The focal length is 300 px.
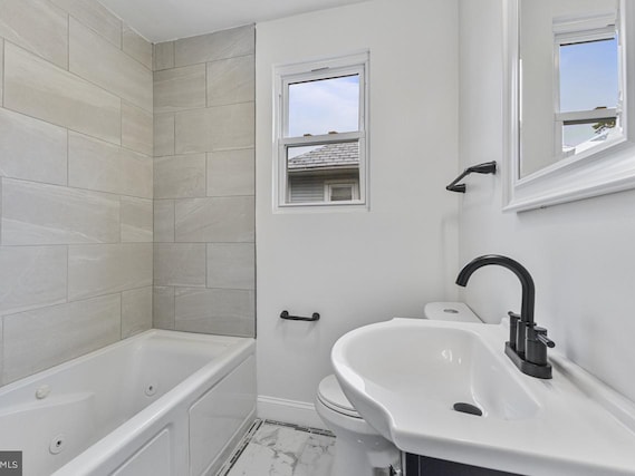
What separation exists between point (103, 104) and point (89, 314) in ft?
4.20

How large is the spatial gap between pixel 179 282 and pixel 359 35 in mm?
2030

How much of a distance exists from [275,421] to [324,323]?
0.74m

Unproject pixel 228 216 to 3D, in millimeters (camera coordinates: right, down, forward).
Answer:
(-619, -146, 2037)

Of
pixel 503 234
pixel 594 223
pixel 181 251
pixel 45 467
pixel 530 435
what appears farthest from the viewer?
pixel 181 251

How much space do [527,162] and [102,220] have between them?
6.91ft

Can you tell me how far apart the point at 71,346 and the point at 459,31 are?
278 centimetres

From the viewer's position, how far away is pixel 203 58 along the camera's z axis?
2089 millimetres

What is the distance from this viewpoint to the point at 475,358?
876 mm

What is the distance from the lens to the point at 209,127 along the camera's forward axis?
2070mm

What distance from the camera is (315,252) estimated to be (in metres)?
1.91

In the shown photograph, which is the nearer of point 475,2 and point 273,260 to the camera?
point 475,2

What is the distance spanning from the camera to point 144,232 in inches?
82.6

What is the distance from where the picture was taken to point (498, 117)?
1.12 m

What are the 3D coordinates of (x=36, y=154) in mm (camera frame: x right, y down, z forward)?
(-1389, -413, 1411)

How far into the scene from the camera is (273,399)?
6.46 ft

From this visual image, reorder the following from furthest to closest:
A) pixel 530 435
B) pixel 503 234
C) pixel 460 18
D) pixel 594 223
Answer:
pixel 460 18 → pixel 503 234 → pixel 594 223 → pixel 530 435

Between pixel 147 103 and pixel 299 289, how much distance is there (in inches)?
68.7

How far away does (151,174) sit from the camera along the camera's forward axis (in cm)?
216

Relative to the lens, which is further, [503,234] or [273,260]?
[273,260]

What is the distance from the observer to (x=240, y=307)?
202cm

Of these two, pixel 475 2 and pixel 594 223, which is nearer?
pixel 594 223

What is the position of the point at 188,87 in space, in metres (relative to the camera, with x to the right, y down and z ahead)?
(-0.94, -1.09, 2.12)
